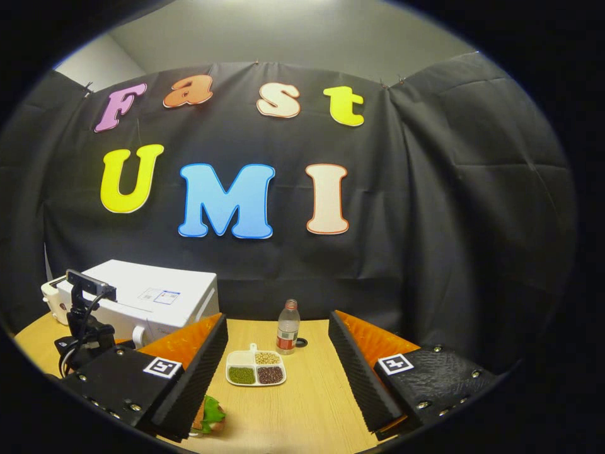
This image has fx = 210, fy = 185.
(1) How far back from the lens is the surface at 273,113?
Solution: Maybe 28.1 in.
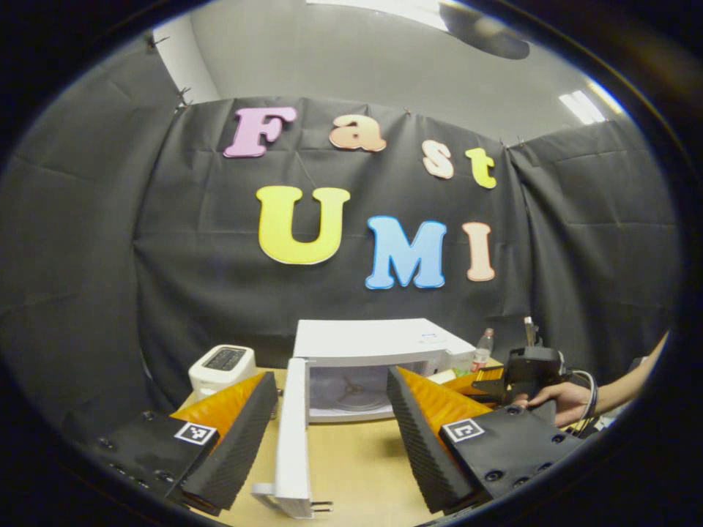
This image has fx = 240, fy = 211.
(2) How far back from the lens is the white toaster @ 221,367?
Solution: Maybe 18.5 in.
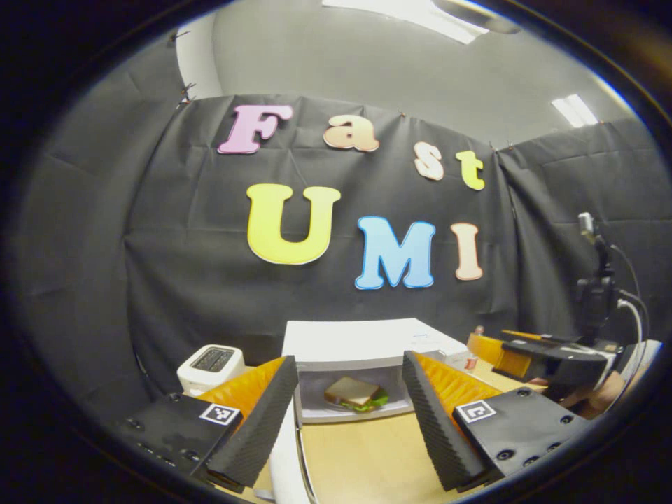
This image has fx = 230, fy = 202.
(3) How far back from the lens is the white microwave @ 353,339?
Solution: Maybe 20.7 in.
